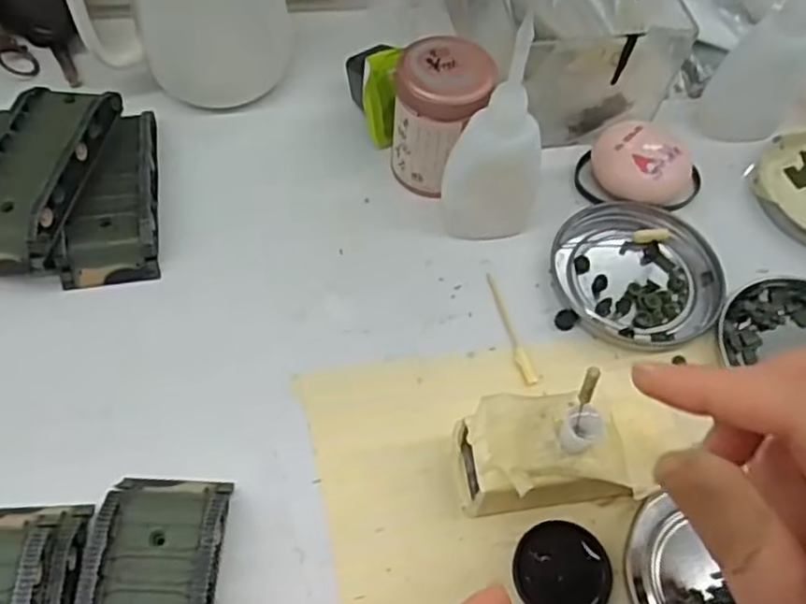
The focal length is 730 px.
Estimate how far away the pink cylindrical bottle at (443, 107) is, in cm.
35.1
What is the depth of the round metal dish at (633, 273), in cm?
34.5
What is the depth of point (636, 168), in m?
0.357
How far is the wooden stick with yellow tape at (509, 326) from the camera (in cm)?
32.8
